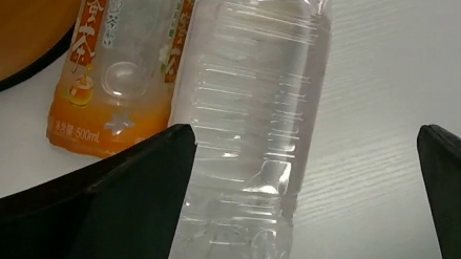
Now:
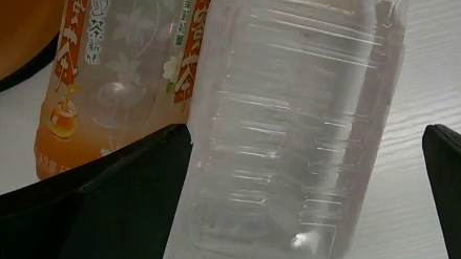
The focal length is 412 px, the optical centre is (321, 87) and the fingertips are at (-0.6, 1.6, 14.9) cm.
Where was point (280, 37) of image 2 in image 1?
[246, 26]
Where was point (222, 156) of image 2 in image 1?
[204, 113]
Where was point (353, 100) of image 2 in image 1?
[300, 67]
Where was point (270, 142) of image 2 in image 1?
[240, 102]
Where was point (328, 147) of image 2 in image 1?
[283, 101]
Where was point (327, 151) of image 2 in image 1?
[283, 104]
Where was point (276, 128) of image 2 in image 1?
[244, 91]
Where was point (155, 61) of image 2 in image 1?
[154, 47]
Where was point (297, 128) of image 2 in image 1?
[260, 90]
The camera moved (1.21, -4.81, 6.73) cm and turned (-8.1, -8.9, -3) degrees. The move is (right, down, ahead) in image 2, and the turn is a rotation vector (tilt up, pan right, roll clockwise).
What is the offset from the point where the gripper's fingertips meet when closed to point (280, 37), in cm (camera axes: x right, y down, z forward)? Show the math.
Same point in image 1: (246, 26)
Lens distortion: small
Without the rotation = (246, 26) rotated by (8.1, 8.9, 3) degrees = (314, -36)
Parallax in y = -36 − 37 = -73 px
Pixels from centre = -36 − 87 = -123 px
Depth = (focal length × move down − pixels from centre × move ahead) / parallax = (412 × (-4.81) − (-123) × 6.73) / (-73) = (-1981.72 − (-827.79)) / (-73) = -1153.93 / (-73) = 15.8 cm
Right of the camera = (x − centre x) × depth / focal length = (280 − 321) × 15.8 / 412 = -1.6 cm
Down from the camera = (y − centre y) × depth / focal length = (37 − 87) × 15.8 / 412 = -1.9 cm
Offset = (right, down, depth) − fingertips = (-1.6, -1.9, 15.8) − (-0.6, 1.6, 14.9) = (-1.0, -3.5, 0.9) cm
Is that point where the fingertips would close? no
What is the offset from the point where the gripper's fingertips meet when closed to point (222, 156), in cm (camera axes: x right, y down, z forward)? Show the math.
Same point in image 1: (204, 113)
Lens distortion: small
Without the rotation = (204, 113) rotated by (8.1, 8.9, 3) degrees = (271, 50)
Parallax in y = 50 − 156 = -106 px
Pixels from centre = 50 − 87 = -37 px
Depth = (focal length × move down − pixels from centre × move ahead) / parallax = (412 × (-4.81) − (-37) × 6.73) / (-106) = (-1981.72 − (-249.01)) / (-106) = -1732.71 / (-106) = 16.3 cm
Right of the camera = (x − centre x) × depth / focal length = (222 − 321) × 16.3 / 412 = -3.9 cm
Down from the camera = (y − centre y) × depth / focal length = (156 − 87) × 16.3 / 412 = 2.7 cm
Offset = (right, down, depth) − fingertips = (-3.9, 2.7, 16.3) − (-0.6, 1.6, 14.9) = (-3.3, 1.1, 1.4) cm
Is that point where the fingertips would close? maybe
